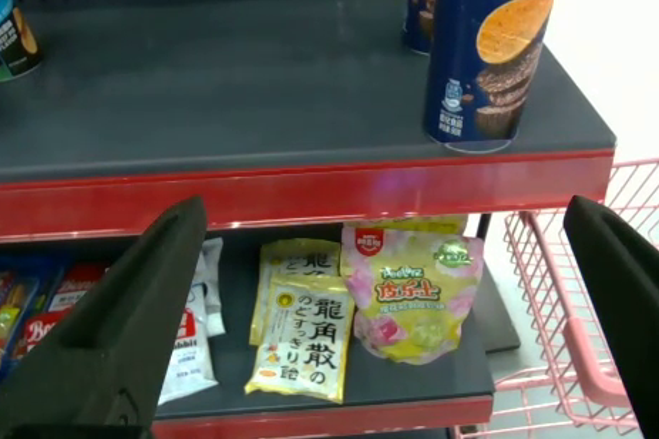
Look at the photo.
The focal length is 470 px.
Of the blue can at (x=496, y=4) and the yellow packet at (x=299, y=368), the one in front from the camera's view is the blue can.
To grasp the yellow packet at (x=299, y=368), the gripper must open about 11.5 cm.
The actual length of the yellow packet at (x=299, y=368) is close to 17.8 cm.
